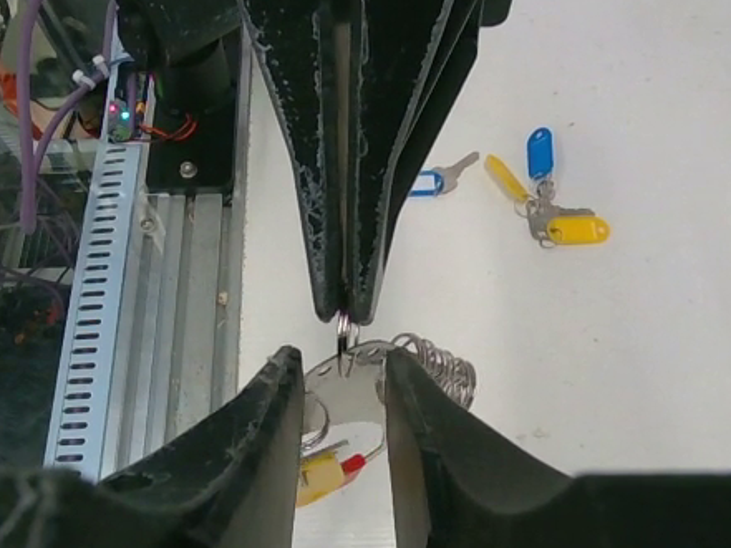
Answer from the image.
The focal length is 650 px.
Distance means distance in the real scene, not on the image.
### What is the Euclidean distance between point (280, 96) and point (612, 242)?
42.8 centimeters

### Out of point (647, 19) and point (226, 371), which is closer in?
point (226, 371)

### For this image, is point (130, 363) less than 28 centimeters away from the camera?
no

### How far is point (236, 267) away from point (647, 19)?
44.3 centimeters

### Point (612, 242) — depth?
49.5 centimeters

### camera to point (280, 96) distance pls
11.9 centimeters

